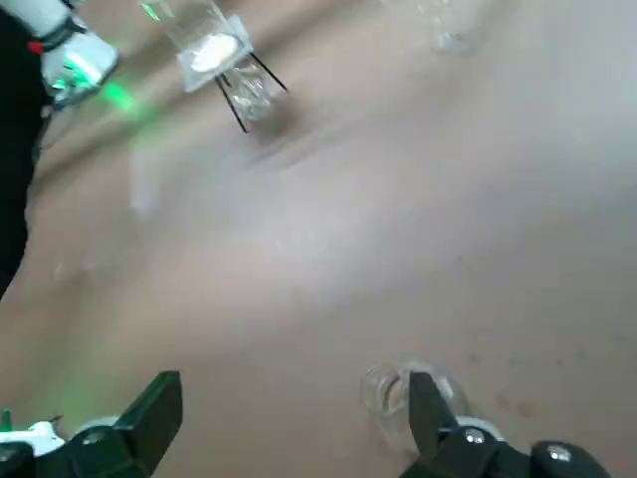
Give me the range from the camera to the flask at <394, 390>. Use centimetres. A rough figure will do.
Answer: 41cm
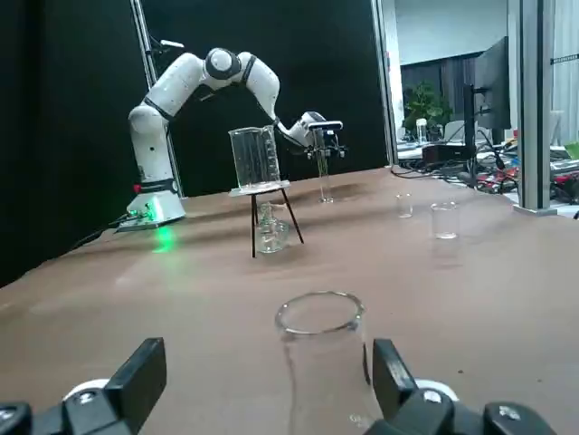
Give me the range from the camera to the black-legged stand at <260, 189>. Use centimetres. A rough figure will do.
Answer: 67cm
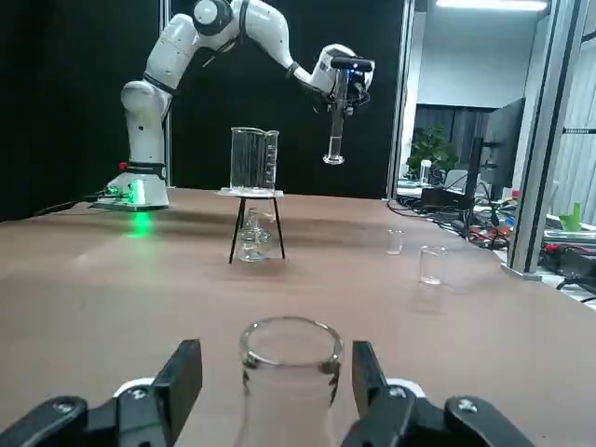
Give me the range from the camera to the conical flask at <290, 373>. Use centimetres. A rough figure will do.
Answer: 10cm
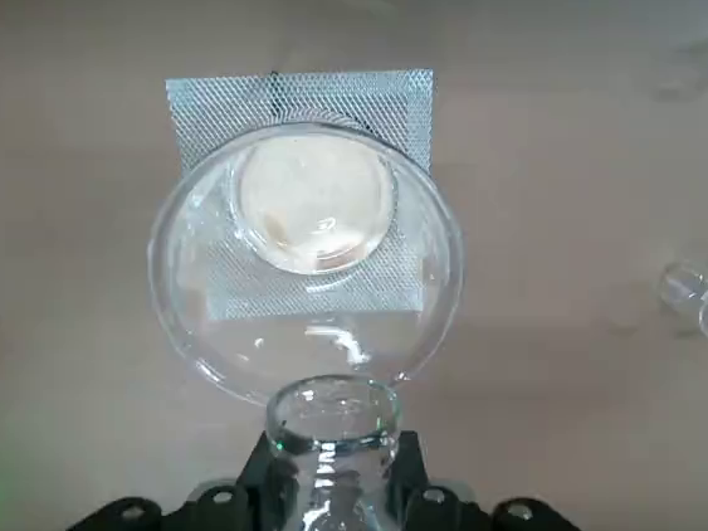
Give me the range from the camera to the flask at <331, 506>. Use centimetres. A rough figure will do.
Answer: 13cm
